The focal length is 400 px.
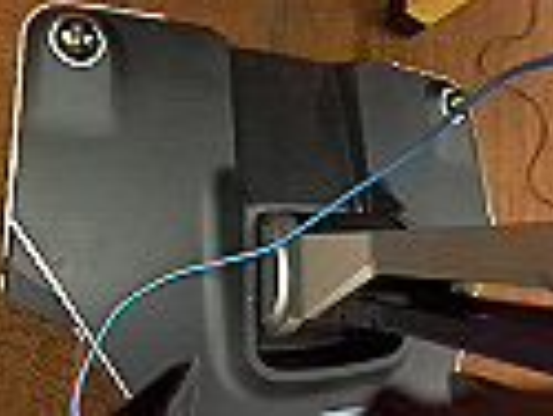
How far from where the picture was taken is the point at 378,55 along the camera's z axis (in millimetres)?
965

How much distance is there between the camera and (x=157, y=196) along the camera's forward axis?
1.373 ft

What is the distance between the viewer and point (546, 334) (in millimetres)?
203

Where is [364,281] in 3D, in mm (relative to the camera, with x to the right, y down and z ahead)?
(67, 55, 308)

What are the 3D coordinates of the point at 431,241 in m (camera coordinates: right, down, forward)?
(0.099, 0.021, 0.262)

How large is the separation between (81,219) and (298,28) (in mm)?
674

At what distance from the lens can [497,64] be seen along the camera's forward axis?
1.143 meters

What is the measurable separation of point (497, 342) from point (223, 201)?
0.287 meters

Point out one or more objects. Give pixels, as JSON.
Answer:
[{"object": "thin blue cable", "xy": [218, 263]}]

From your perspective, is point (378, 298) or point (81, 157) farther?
point (81, 157)

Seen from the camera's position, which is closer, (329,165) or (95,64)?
(95,64)

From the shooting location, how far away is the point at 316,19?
0.897 m

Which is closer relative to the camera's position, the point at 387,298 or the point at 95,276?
the point at 387,298

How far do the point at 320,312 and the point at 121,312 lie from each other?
0.198 metres

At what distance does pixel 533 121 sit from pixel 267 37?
0.832m

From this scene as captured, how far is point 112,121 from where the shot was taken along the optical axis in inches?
16.30

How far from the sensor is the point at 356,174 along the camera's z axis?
21.81 inches

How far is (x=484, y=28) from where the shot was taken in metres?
1.134
